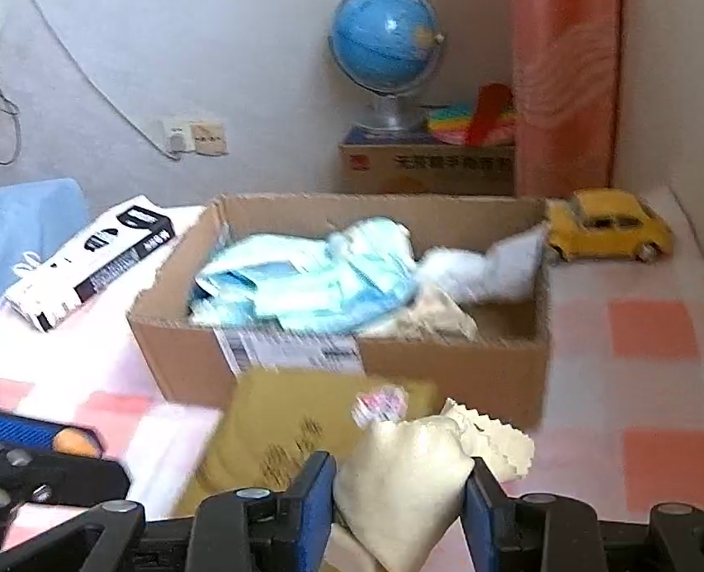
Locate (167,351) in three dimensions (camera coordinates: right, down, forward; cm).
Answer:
(-10.3, 3.5, 33.2)

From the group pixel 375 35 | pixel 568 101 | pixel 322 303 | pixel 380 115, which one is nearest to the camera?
pixel 322 303

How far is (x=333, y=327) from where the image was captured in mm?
328

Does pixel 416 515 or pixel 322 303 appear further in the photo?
pixel 322 303

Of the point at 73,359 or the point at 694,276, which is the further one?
the point at 73,359

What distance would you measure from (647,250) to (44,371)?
1.492 ft

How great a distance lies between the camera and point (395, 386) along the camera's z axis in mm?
270

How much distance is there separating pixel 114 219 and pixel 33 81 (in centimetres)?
119.6

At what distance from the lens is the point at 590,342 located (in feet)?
1.171

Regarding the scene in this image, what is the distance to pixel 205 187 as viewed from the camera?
1.532m

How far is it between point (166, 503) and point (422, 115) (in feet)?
3.345

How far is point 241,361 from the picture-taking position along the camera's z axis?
32.1cm

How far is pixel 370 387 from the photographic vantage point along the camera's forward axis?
0.890 feet

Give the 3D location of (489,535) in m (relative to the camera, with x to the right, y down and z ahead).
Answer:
(0.024, 0.044, 0.100)

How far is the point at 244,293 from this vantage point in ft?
1.252

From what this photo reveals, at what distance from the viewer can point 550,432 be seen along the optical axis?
12.00 inches

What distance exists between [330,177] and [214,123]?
12.19 inches

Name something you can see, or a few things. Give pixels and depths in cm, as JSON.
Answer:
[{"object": "cream cloth", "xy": [403, 496], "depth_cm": 12.9}, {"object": "globe", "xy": [387, 38], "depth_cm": 102.0}, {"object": "cardboard box", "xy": [337, 356], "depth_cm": 30.0}]
